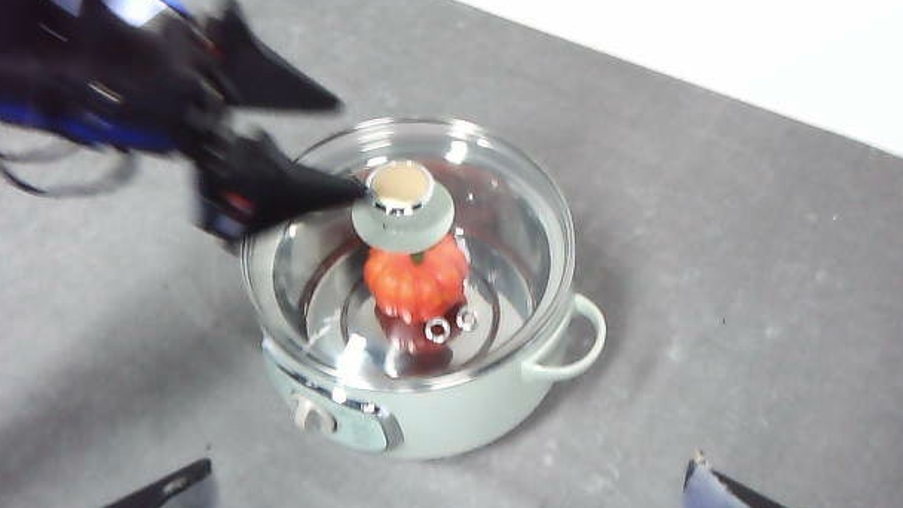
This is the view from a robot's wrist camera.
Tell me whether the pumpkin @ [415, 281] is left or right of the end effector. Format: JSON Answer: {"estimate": "left"}
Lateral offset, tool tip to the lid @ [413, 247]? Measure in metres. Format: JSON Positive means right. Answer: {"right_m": -0.025}
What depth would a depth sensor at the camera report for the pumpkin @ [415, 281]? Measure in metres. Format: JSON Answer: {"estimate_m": 0.507}
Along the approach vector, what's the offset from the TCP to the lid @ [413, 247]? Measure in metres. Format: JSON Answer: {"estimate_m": 0.325}
